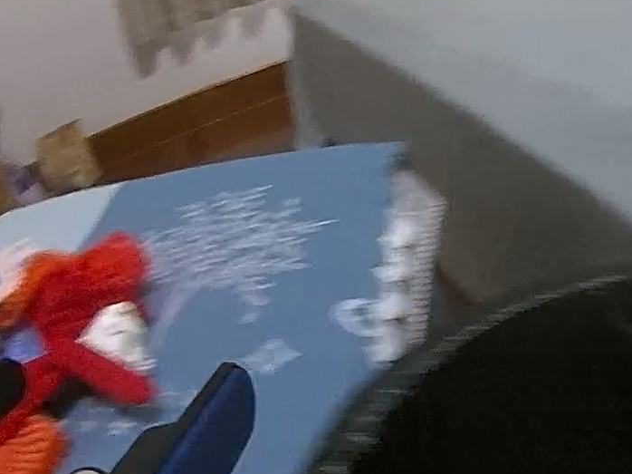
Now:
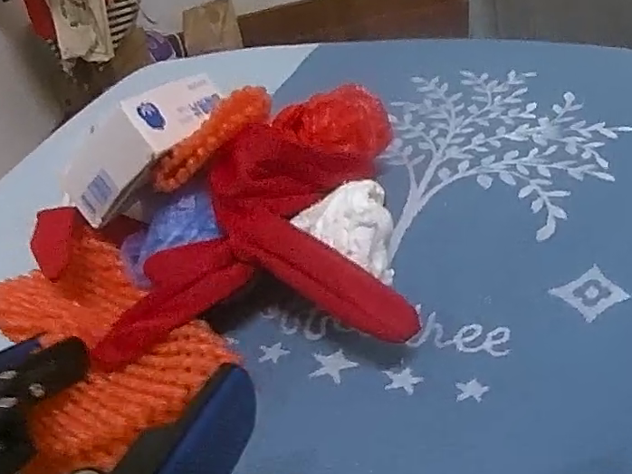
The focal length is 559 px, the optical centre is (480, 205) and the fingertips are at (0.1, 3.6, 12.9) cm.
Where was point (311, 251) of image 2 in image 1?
[87, 356]
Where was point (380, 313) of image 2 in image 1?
[126, 387]
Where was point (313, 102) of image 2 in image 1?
[93, 250]
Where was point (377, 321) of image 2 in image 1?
[127, 395]
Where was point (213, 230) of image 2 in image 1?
[39, 350]
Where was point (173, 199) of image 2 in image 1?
[13, 333]
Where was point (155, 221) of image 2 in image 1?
[4, 349]
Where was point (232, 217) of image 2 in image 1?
[48, 339]
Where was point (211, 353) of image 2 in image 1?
[52, 429]
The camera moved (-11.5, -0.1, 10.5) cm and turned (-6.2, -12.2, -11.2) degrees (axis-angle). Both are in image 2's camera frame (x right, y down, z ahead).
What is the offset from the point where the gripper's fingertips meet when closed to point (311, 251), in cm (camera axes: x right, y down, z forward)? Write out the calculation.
Same point in image 1: (87, 356)
Lens distortion: too large to triangulate
Depth by eye ~ 20.0 cm
Right of the camera ~ -6.2 cm
Down from the camera ~ 1.7 cm
Offset = (right, down, depth) - fingertips = (-6.2, 1.7, 20.0) - (0.1, 3.6, 12.9) = (-6.3, -1.9, 7.1) cm
Is that point where the fingertips would close? no
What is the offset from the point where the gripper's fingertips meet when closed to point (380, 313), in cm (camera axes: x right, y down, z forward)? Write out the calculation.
Same point in image 1: (126, 387)
Lens distortion: too large to triangulate
Depth by eye ~ 19.0 cm
Right of the camera = (x - centre x) * depth / focal length = (380 - 480) * 19.0 / 559 = -3.4 cm
Down from the camera = (y - centre y) * depth / focal length = (313 - 205) * 19.0 / 559 = 3.7 cm
Offset = (right, down, depth) - fingertips = (-3.4, 3.7, 19.0) - (0.1, 3.6, 12.9) = (-3.5, 0.1, 6.1) cm
Is that point where the fingertips would close? no
